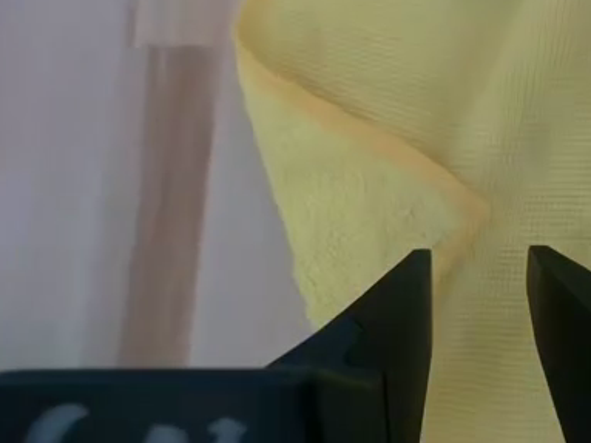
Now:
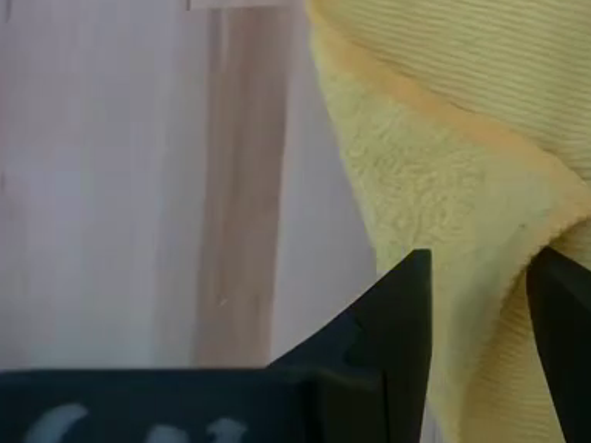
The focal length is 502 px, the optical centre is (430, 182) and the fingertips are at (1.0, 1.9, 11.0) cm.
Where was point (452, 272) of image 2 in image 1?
[362, 272]
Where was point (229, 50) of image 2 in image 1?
[164, 82]
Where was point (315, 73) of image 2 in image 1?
[242, 95]
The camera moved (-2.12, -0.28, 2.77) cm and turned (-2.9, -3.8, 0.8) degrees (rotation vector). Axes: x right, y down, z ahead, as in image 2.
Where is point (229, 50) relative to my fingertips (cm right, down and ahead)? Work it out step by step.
In image 1: (164, 82)
Lens distortion: small
Corrected for the turn = (164, 82) rotated by (2.9, 3.8, -0.8) degrees = (201, 62)
Disparity in x = 201 - 229 = -28 px
Pixels from centre = 201 - 430 = -229 px
Depth = (focal length * move right - pixels from centre * move ahead) / disparity = (502 * (-2.12) - (-229) * 2.77) / (-28) = (-1064.24 - (-634.33)) / (-28) = -429.91 / (-28) = 15.4 cm
Right of the camera = (x - centre x) * depth / focal length = (229 - 430) * 15.4 / 502 = -6.2 cm
Down from the camera = (y - centre y) * depth / focal length = (50 - 182) * 15.4 / 502 = -4.0 cm
From the fingertips = (right, down, depth) - fingertips = (-6.2, -4.0, 15.4) - (1.0, 1.9, 11.0) = (-7.2, -5.9, 4.4) cm
Between the fingers? no
